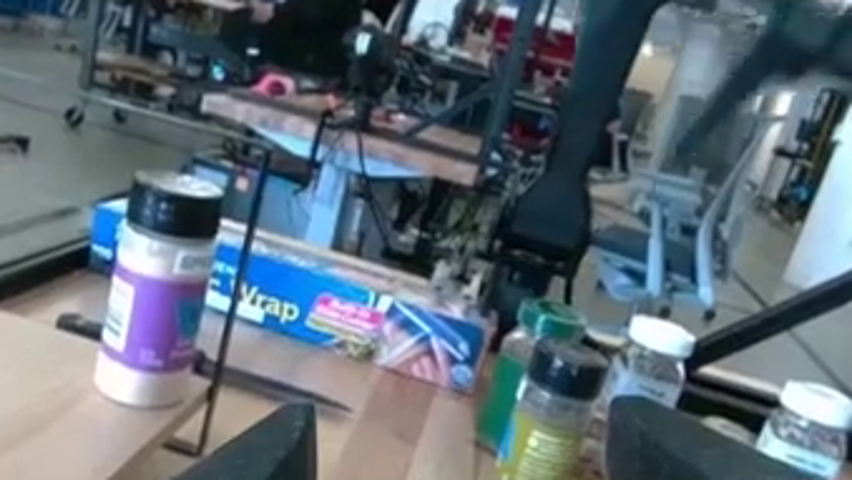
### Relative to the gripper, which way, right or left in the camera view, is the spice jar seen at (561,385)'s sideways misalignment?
right

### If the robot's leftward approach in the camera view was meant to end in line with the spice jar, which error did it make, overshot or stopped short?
overshot

